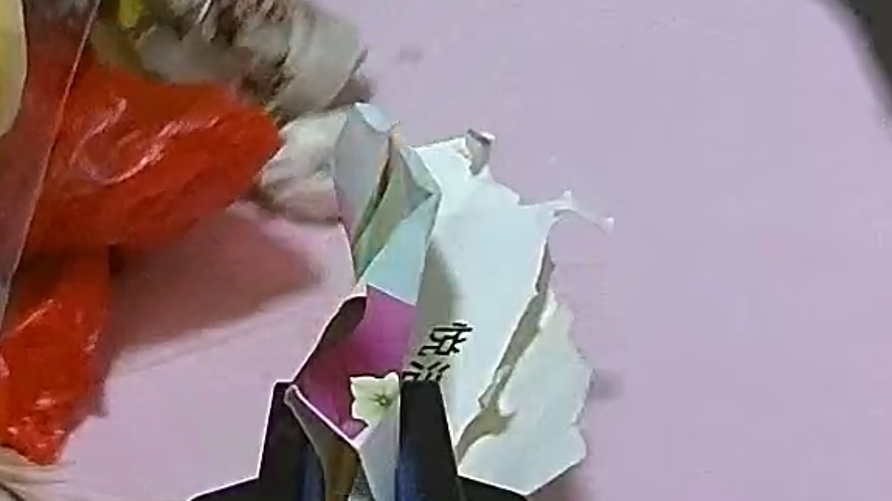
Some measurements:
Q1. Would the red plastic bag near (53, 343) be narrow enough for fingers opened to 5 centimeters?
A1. Yes

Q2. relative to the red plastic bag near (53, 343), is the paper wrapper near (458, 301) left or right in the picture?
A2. right

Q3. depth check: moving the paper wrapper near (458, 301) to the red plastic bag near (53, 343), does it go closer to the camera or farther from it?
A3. farther

